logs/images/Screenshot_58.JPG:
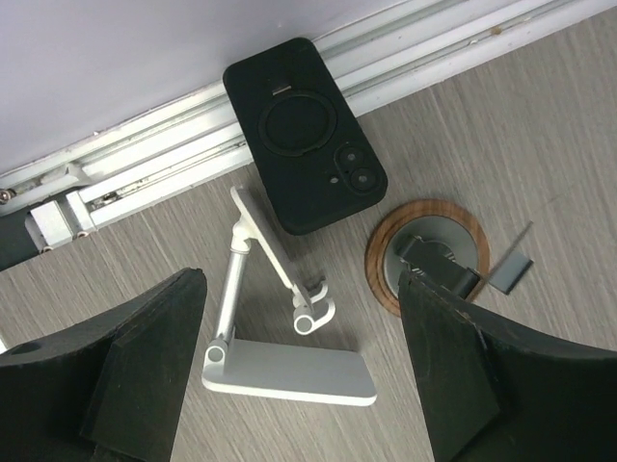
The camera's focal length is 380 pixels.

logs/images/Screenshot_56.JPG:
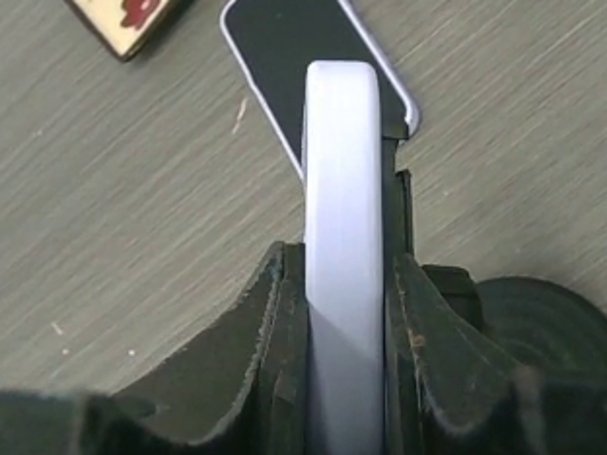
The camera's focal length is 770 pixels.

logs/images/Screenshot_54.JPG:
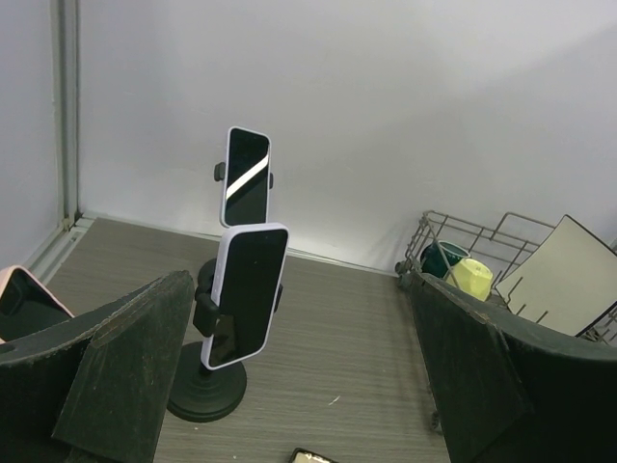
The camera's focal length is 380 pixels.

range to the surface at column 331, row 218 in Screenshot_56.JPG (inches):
5.0
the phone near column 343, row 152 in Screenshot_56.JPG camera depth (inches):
5.2
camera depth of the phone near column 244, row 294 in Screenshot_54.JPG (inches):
14.0
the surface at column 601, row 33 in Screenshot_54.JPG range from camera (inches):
25.2
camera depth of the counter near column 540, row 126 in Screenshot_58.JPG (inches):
10.8
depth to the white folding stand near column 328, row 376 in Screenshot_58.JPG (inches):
9.6
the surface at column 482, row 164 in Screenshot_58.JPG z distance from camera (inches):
10.9
